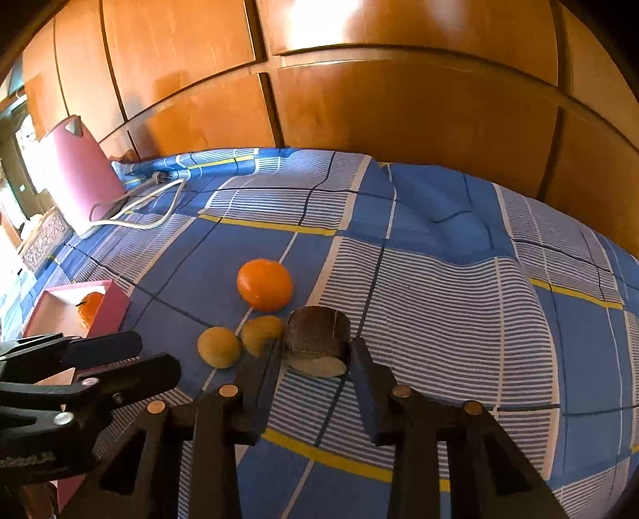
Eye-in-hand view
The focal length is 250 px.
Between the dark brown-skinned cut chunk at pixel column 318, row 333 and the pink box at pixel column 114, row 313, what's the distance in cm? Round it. 18 centimetres or so.
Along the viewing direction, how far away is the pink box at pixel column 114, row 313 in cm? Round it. About 16 centimetres.
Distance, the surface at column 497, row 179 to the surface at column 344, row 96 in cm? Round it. It's about 22 centimetres.
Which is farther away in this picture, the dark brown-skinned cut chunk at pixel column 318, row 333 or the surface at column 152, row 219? My answer is the surface at column 152, row 219.
